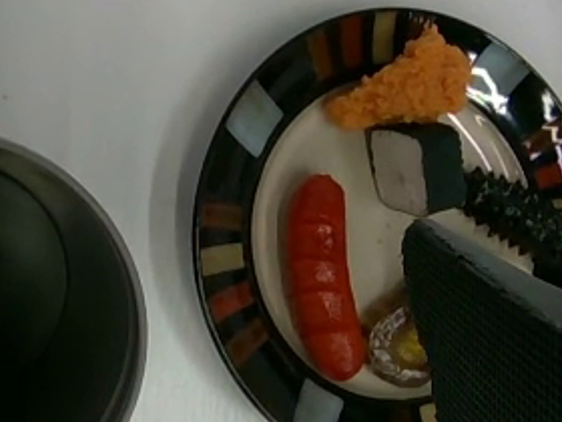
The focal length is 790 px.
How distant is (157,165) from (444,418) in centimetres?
25.2

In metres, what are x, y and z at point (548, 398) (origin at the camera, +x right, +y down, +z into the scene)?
(0.031, 0.022, 0.099)

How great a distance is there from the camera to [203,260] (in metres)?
0.349

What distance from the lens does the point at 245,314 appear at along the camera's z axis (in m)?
0.364

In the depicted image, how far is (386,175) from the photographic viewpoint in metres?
0.391

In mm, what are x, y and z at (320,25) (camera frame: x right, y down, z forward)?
(18, -88, 372)

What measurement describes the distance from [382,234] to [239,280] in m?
0.083

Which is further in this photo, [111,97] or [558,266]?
[558,266]

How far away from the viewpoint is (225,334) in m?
0.353

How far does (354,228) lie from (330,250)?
0.112 feet

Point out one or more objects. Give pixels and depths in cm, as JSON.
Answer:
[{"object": "red sausage", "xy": [322, 276], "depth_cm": 36.6}, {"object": "black-rimmed plate", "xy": [219, 240], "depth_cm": 35.6}]

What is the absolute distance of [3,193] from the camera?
1.100 ft

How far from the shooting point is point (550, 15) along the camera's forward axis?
45.7cm

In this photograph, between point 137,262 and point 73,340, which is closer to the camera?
point 73,340

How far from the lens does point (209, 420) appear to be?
37.9cm

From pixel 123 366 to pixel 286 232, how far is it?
0.164m

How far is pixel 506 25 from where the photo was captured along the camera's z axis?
0.446 metres

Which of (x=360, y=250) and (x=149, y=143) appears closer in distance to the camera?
(x=149, y=143)
